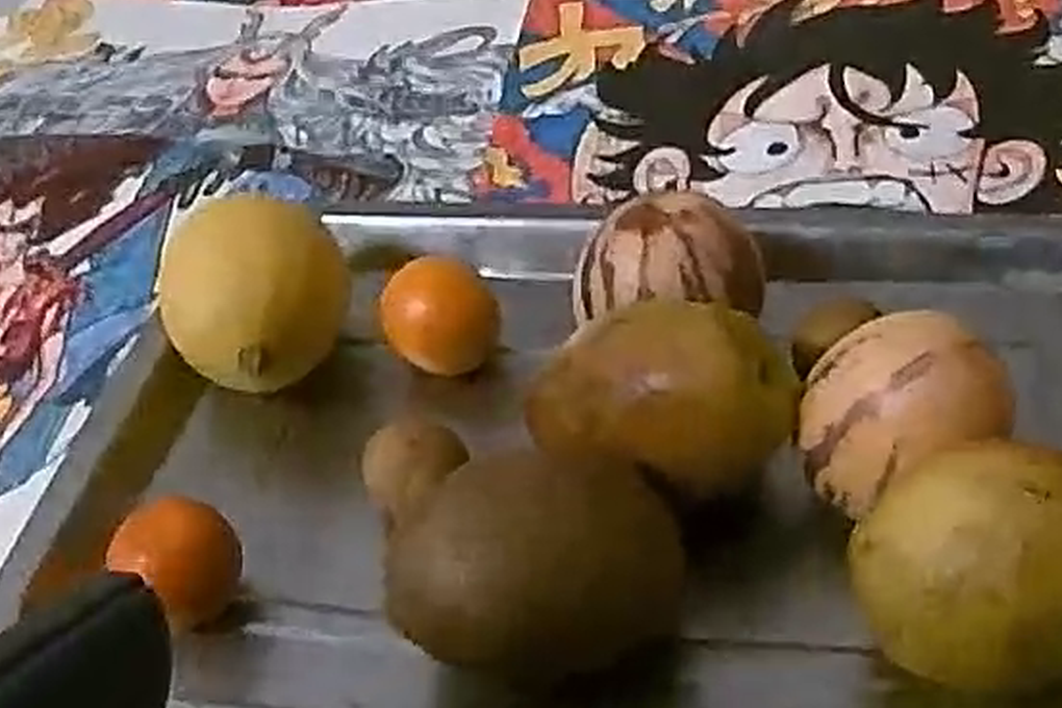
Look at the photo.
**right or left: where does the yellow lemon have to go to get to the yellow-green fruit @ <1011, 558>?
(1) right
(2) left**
1

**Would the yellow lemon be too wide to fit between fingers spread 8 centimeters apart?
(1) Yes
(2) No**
2

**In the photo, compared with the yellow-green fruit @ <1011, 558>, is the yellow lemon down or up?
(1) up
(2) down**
1

